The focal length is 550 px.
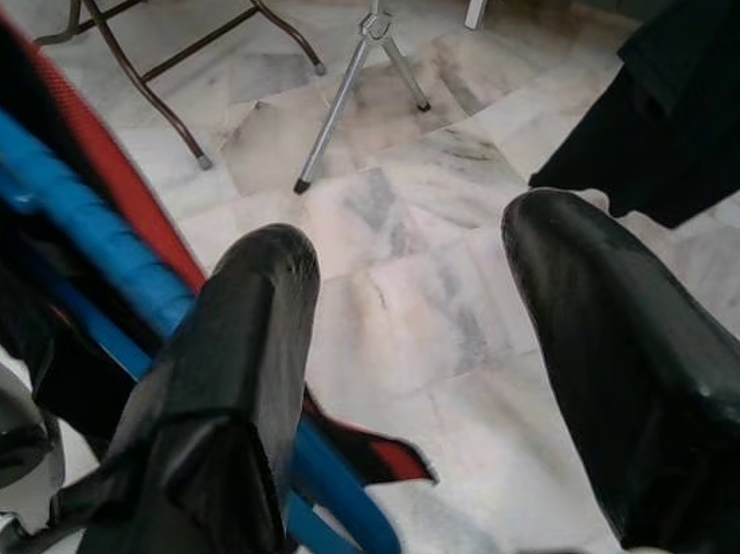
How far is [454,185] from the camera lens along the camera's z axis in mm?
1192

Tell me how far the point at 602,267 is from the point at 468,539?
0.84m

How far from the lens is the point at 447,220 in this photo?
3.727ft

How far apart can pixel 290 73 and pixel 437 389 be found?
35.82 inches

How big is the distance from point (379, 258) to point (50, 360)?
0.90 m

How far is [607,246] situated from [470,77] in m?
1.47

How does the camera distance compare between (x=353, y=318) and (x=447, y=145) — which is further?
(x=447, y=145)

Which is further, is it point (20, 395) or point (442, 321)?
point (442, 321)

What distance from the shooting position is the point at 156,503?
0.06 metres

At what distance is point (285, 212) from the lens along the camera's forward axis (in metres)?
1.12

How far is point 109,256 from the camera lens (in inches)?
5.97

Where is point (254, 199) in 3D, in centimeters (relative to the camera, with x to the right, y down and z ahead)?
(-24.3, -16.3, 114.2)

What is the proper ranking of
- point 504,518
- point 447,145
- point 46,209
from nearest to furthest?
point 46,209 → point 504,518 → point 447,145

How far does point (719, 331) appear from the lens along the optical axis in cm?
6.3

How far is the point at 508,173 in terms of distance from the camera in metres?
1.23

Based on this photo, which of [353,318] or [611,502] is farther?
[353,318]

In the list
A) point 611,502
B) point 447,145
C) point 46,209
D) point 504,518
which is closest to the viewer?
point 611,502

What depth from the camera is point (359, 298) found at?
1.02 meters

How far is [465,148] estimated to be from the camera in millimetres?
1265

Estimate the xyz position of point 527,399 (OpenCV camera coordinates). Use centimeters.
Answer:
(26.7, 20.9, 92.7)

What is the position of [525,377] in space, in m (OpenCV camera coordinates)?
(0.271, 0.176, 0.949)

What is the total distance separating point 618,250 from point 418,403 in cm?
87.3

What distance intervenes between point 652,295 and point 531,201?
0.03m
